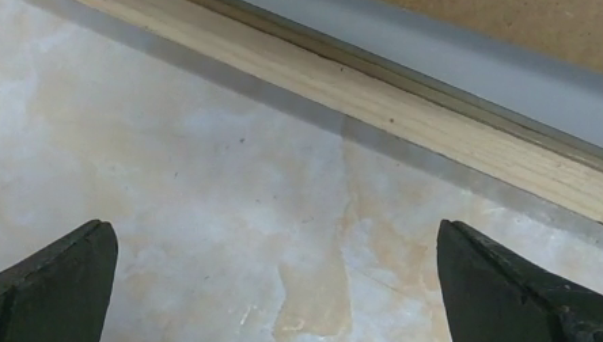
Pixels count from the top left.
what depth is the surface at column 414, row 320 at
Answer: Approx. 0.219 m.
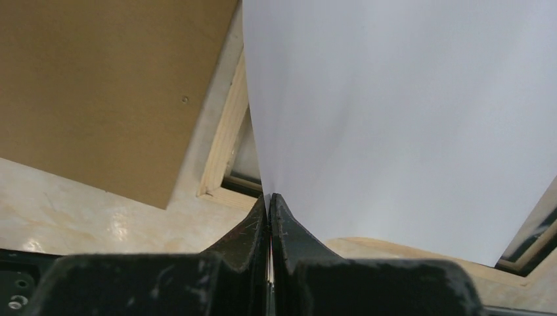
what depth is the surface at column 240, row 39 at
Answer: Approx. 0.189 m.
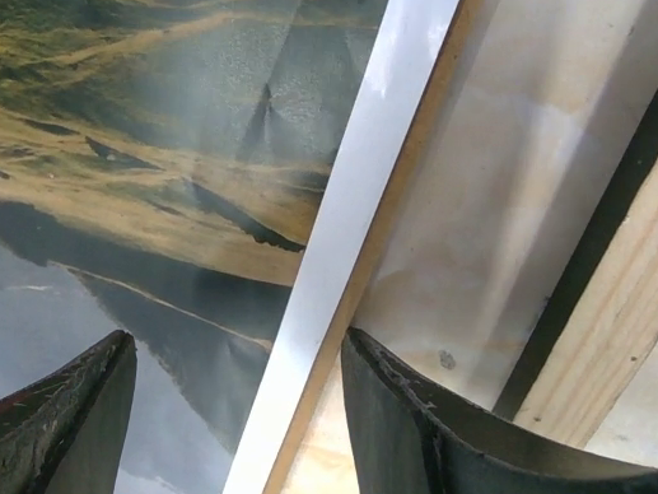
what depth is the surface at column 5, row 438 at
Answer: Approx. 0.070 m.
